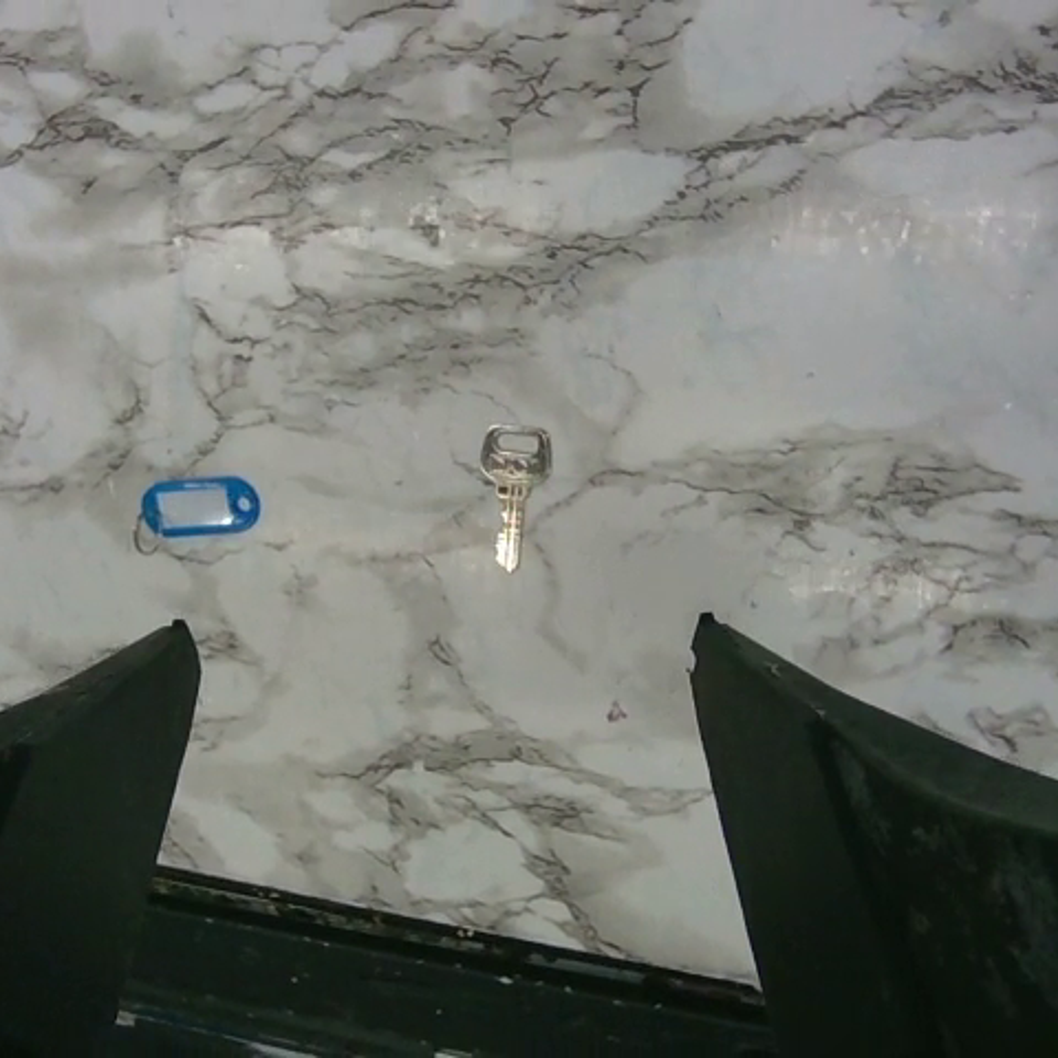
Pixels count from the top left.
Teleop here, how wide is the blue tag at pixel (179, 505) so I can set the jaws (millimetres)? 22 mm
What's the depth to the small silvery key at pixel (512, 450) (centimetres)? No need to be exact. 31 cm
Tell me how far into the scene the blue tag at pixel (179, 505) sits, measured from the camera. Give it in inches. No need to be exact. 13 in
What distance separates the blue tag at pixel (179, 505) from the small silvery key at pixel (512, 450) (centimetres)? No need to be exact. 13 cm
